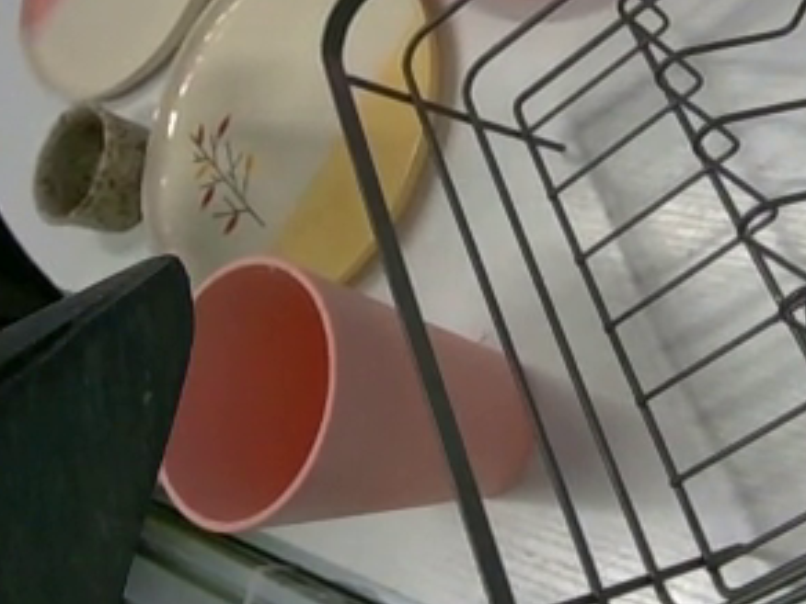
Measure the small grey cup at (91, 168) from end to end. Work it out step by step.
Actual size ≈ 6.9 cm
Endpoints: (83, 226), (101, 109)
Size in the image = sqrt((101 - 83)^2 + (226 - 109)^2) = 118 px
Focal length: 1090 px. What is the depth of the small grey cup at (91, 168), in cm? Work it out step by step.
Depth = focal length * actual size / size in the image = 1090 * 6.9 / 118 = 63.7 cm
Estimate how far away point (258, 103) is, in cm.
57.8
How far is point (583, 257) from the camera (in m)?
0.428
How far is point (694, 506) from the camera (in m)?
0.382
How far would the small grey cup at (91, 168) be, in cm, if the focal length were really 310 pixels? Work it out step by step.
Depth = focal length * actual size / size in the image = 310 * 6.9 / 118 = 18.1 cm
